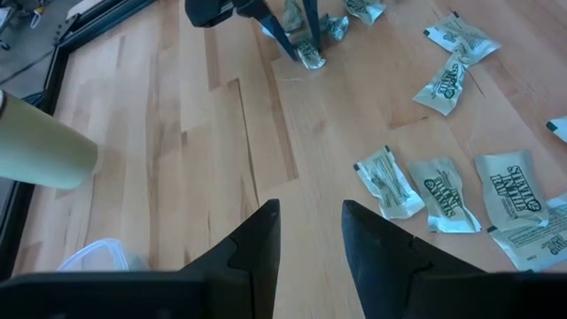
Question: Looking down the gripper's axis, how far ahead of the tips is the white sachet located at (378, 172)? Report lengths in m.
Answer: 0.121 meters.

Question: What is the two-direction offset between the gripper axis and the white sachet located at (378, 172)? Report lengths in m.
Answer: 0.065 meters to the right; 0.032 meters down.

